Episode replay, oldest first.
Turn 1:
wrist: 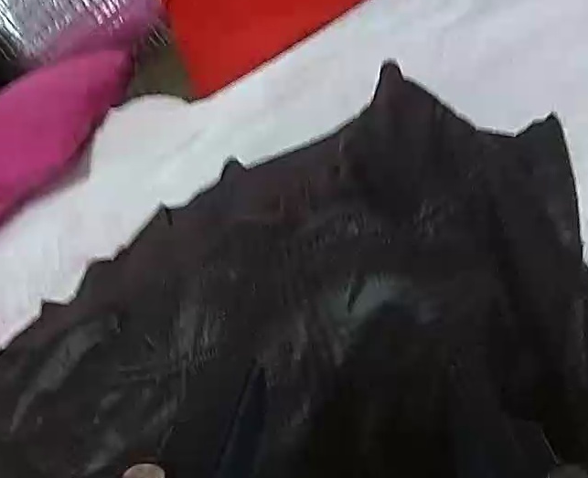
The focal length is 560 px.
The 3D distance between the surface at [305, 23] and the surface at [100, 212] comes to 36 centimetres.
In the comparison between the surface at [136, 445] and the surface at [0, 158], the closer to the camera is the surface at [136, 445].
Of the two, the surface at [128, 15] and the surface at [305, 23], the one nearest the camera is the surface at [305, 23].
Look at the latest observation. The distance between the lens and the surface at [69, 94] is 73 centimetres.
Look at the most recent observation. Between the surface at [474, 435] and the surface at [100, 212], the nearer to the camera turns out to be the surface at [474, 435].
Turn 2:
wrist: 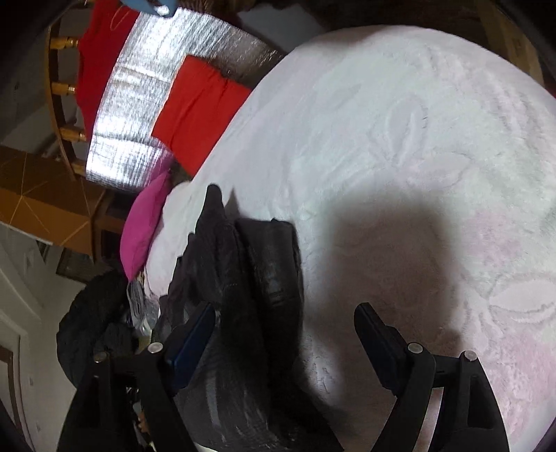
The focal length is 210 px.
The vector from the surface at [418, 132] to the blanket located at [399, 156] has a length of 3 centimetres.
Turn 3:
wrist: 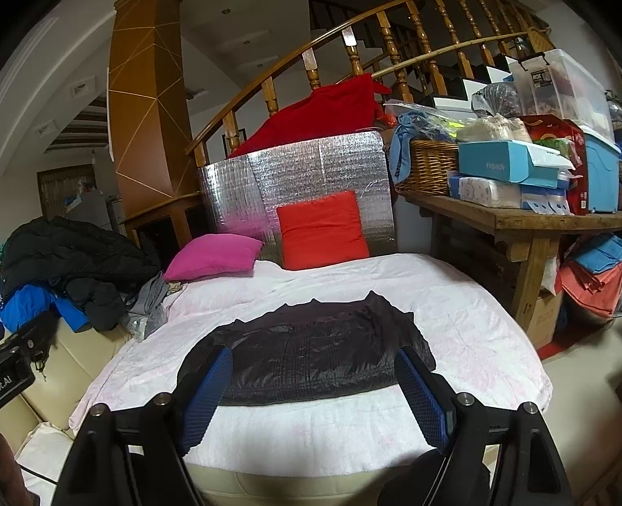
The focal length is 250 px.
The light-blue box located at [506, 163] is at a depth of 46 centimetres.
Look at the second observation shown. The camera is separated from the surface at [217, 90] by 55 centimetres.
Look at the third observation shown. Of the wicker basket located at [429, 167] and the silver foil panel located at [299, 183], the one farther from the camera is the silver foil panel.
